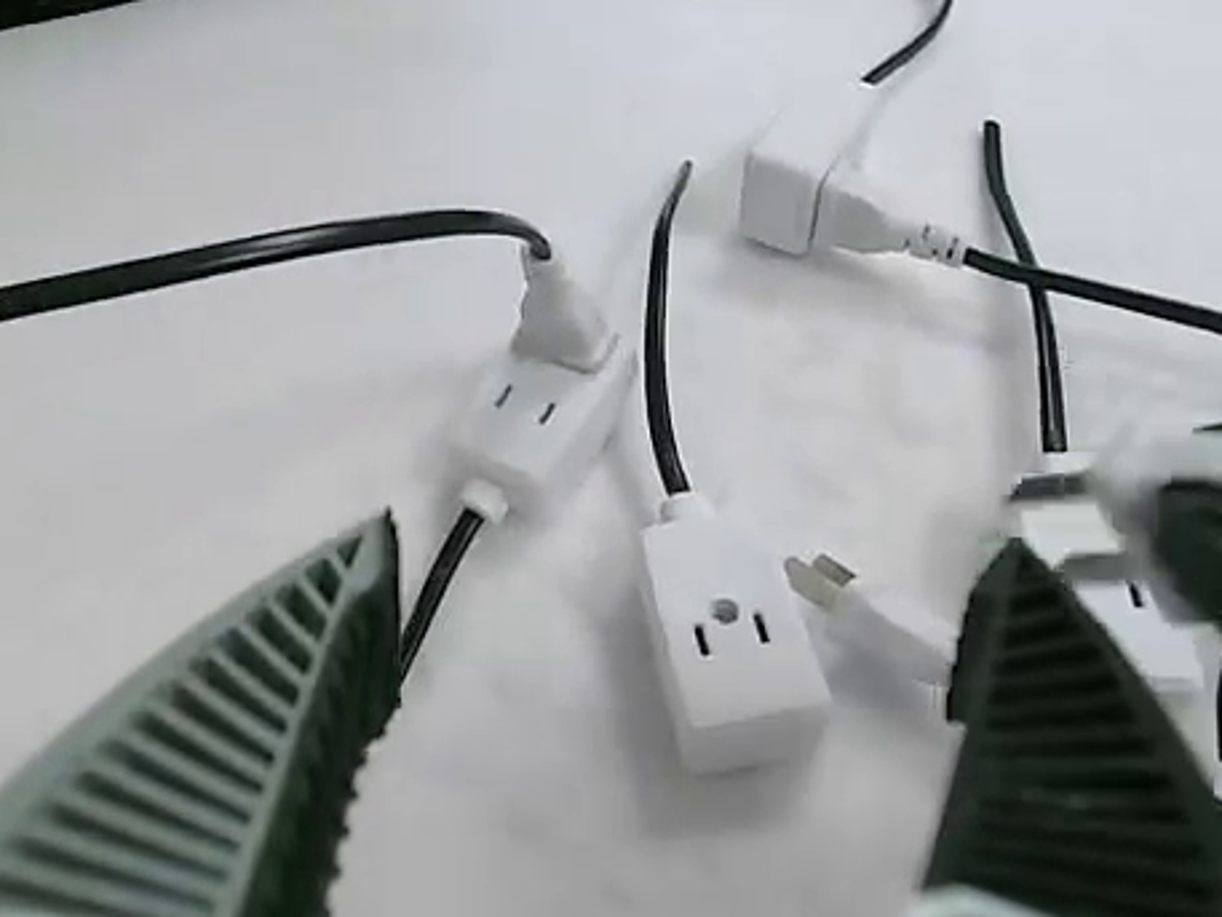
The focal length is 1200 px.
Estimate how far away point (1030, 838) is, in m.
0.09
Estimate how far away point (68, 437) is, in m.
0.33
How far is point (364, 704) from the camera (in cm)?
11.2
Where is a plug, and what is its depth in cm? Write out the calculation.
Position in the image: (736, 656)
Edge pixels: (695, 496), (765, 763)
Size in pixels = sqrt((765 - 695)**2 + (763 - 496)**2) = 276 px
Real size ~ 6.1 cm
Distance = focal length * real size / size in pixels = 1200 * 6.1 / 276 = 26.5 cm
